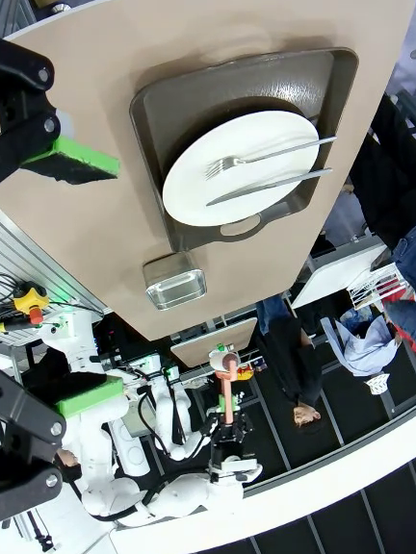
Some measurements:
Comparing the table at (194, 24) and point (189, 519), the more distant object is point (189, 519).
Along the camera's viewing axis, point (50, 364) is 226.9 centimetres out.
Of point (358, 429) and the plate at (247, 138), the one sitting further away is point (358, 429).
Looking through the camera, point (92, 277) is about 68.1 centimetres away.
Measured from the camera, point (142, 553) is 376.8 centimetres away.
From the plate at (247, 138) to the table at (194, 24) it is 19.1 centimetres.
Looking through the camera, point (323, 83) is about 40.2 centimetres away.
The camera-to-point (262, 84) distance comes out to 37.9 centimetres.
